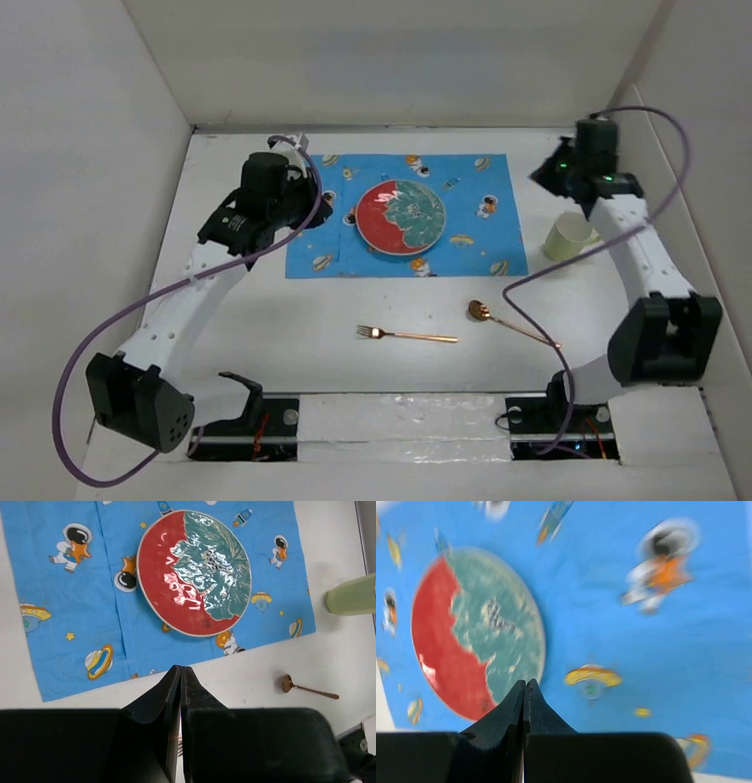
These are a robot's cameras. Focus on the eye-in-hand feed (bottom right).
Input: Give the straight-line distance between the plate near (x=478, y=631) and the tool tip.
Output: 8.3 inches, roughly.
